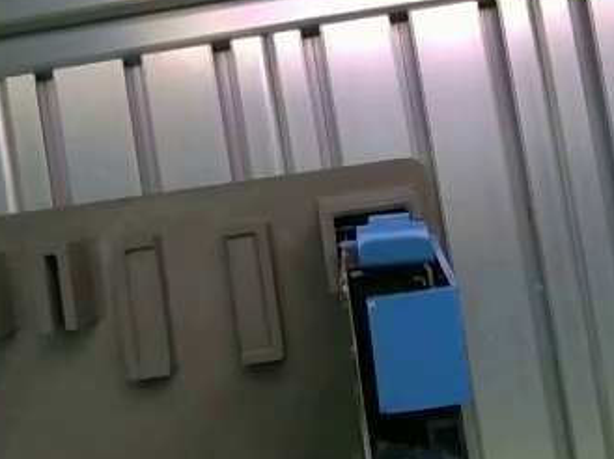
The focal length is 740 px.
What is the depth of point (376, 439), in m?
0.164
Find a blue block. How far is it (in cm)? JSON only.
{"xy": [420, 357], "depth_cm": 16.5}
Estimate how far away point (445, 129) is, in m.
0.325
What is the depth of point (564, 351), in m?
0.323
